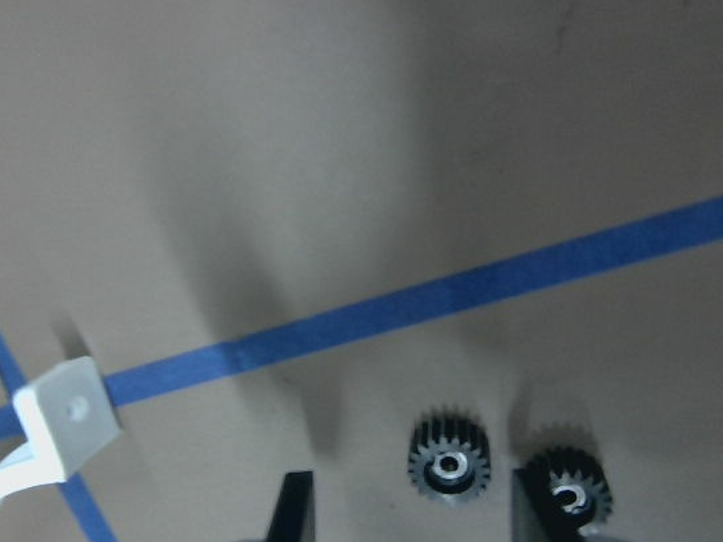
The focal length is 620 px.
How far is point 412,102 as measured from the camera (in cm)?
14.1

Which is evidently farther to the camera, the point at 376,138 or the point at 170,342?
the point at 170,342

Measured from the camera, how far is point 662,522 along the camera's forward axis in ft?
0.543

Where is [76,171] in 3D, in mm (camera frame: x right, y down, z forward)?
(-72, -25, 157)

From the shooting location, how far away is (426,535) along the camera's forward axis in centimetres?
17.7

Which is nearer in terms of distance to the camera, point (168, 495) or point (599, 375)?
point (599, 375)

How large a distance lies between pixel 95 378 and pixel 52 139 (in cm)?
6.5

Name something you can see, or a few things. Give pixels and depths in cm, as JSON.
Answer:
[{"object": "small black bearing gear", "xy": [447, 466], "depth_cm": 16.4}]

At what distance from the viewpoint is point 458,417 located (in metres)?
0.164

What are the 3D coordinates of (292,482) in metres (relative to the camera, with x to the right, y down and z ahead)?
(-0.017, 0.051, 0.148)

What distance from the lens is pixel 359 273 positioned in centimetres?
15.5

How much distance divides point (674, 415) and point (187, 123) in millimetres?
141

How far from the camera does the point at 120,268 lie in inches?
6.43

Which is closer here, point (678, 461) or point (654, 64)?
point (654, 64)

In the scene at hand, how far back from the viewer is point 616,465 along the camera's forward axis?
0.531 feet

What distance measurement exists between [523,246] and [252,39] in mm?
79

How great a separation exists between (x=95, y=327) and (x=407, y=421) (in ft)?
0.293

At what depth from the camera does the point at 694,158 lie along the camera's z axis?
13.6cm
